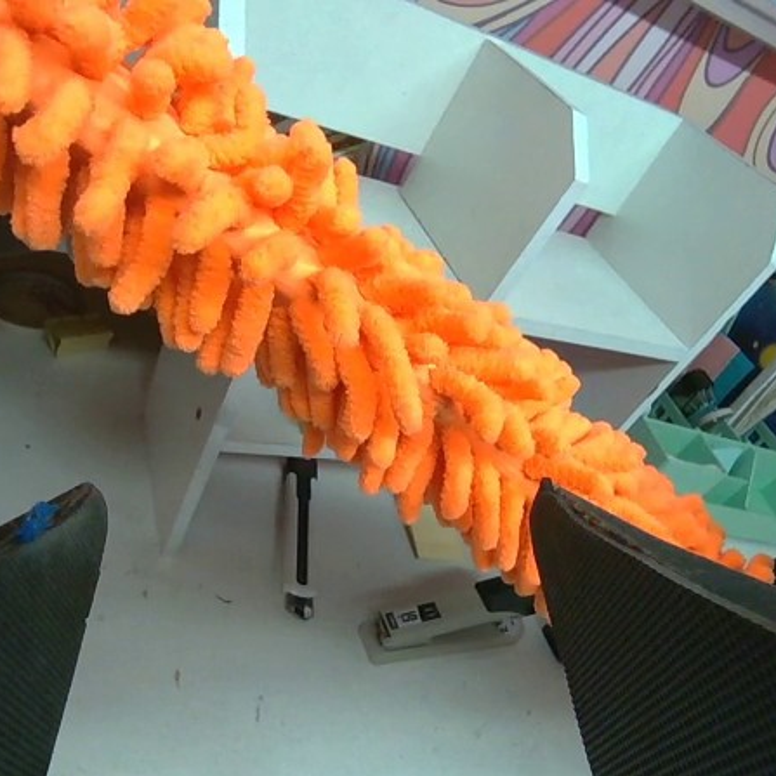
- Give the lateral move that would center the gripper on the pen at (299, 539). [metres] Reply in plain English.
- Roughly 0.018 m left.
- How far does the stapler at (438, 625) sit to either side of the jaws, in metres? Reply in plain English.
- Maybe 0.083 m right.
- What's the depth to the pen at (299, 539), in metres? Reply in plain English.
- Maybe 0.534 m.
- would 0.064 m of forward travel leave the gripper short of the stapler at (438, 625)
Yes or no?
- yes
